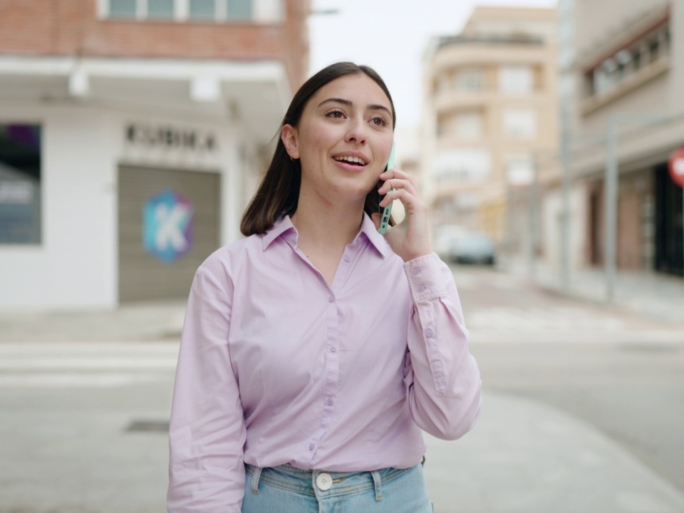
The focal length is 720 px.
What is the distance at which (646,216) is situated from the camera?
25232mm

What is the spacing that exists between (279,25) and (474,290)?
962cm

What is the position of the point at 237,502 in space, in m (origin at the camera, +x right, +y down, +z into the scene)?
(-0.25, 0.58, 1.70)

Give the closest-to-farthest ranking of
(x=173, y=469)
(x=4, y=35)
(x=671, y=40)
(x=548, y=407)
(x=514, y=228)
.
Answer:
(x=173, y=469) → (x=548, y=407) → (x=4, y=35) → (x=671, y=40) → (x=514, y=228)

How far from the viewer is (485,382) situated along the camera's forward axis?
7.51m

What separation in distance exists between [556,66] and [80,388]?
56.4 metres

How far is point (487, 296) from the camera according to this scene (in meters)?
18.1

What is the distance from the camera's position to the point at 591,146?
27474 millimetres

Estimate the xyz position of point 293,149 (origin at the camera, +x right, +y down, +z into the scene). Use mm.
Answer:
(-129, -287, 1919)

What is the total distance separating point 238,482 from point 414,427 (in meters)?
0.47

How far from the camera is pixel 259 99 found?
47.7 feet

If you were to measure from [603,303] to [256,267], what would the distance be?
15476mm

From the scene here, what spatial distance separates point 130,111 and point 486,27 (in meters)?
54.5

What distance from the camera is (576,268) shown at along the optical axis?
101 feet

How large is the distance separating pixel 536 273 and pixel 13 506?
2440 centimetres

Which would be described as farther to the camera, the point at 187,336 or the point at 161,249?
the point at 161,249

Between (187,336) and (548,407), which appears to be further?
(548,407)

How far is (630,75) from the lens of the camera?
24.3 metres

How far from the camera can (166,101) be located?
14522 mm

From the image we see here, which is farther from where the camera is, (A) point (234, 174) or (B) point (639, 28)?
(B) point (639, 28)

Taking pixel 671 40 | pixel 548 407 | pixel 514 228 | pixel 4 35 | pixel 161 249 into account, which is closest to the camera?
pixel 548 407

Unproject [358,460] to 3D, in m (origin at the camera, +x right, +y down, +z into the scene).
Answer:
(0.04, 0.49, 1.73)

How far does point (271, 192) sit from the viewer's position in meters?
2.01
